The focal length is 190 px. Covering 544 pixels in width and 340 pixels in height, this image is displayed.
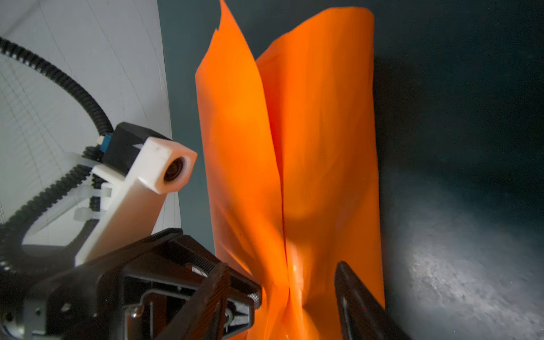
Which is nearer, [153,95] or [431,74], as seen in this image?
[431,74]

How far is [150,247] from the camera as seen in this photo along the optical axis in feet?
0.394

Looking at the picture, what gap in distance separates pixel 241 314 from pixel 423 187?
13.7 centimetres

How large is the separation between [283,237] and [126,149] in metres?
0.107

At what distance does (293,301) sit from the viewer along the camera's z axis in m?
0.113

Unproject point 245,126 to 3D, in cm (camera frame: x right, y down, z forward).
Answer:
(-1.8, -2.4, 12.0)

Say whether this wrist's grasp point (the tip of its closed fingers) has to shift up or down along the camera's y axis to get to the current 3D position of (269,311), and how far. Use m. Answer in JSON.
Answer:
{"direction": "down", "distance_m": 0.034}

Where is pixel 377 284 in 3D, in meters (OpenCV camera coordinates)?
(0.071, 0.076, 0.132)

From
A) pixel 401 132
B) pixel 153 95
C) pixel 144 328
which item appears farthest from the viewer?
pixel 153 95

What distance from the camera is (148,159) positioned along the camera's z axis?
10.7 cm

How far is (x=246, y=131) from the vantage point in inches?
4.72

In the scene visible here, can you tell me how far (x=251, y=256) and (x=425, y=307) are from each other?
12.6 cm

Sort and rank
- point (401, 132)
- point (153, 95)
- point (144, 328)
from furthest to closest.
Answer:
point (153, 95), point (401, 132), point (144, 328)

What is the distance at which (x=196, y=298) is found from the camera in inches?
2.90

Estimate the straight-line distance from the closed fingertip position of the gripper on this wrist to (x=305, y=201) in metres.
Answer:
0.039

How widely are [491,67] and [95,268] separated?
8.95 inches

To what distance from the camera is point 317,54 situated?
0.099 metres

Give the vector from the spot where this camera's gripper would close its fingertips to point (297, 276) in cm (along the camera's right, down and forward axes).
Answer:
(1.2, 0.9, 1.5)

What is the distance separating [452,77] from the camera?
0.361 ft

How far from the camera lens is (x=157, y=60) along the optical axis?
547mm

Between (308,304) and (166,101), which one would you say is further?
(166,101)

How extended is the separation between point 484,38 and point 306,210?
0.126 m

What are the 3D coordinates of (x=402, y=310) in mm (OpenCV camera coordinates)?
(96, 101, 144)

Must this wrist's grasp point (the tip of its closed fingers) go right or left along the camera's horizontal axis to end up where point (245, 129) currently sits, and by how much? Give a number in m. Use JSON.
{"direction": "left", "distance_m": 0.019}

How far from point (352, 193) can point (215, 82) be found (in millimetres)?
113

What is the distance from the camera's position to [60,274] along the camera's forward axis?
0.096m

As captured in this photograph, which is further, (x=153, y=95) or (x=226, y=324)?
(x=153, y=95)
